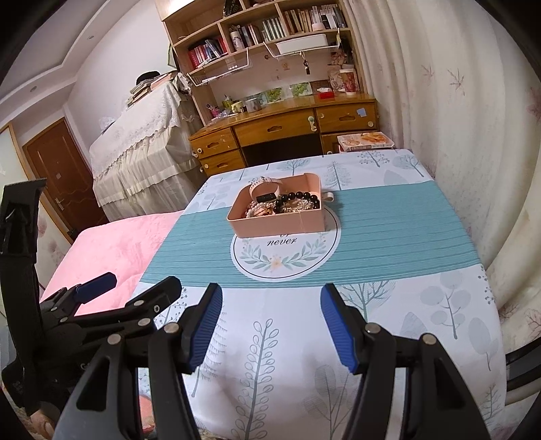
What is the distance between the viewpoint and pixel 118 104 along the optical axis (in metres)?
1.32

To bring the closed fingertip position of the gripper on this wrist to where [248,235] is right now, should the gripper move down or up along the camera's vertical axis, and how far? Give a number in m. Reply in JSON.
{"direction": "up", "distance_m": 0.033}

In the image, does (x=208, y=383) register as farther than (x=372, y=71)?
No

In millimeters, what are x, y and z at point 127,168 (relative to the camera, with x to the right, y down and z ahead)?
(-1222, -548, 1382)

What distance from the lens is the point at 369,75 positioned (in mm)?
828

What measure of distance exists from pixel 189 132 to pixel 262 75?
718 millimetres

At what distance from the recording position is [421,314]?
0.19m

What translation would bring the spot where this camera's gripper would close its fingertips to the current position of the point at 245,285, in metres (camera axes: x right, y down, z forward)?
(-0.041, 0.045, 0.187)

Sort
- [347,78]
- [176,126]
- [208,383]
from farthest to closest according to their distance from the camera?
[176,126] > [347,78] > [208,383]

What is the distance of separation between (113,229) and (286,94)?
1.57m

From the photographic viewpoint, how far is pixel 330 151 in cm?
110.6

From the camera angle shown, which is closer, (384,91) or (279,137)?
(384,91)

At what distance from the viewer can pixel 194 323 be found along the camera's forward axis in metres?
0.08

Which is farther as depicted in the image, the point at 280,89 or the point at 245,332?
the point at 280,89

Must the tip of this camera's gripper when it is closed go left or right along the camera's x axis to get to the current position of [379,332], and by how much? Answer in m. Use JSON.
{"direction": "right", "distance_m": 0.043}

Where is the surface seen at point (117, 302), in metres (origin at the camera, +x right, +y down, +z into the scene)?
(-0.549, 0.247, 0.559)

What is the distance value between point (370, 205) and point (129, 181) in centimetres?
183.2

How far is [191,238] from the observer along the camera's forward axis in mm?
455

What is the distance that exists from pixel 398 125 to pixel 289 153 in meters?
0.77

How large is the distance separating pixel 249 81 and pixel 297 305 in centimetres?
168.3

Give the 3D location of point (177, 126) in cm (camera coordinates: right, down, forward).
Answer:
(-66.7, -76.3, 122.1)

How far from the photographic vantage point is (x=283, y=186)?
0.45 m

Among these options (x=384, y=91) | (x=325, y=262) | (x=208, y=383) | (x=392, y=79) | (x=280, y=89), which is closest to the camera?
(x=208, y=383)

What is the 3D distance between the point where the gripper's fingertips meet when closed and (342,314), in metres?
0.06

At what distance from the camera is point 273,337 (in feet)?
0.79

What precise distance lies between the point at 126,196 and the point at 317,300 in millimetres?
1971

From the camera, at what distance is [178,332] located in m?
0.07
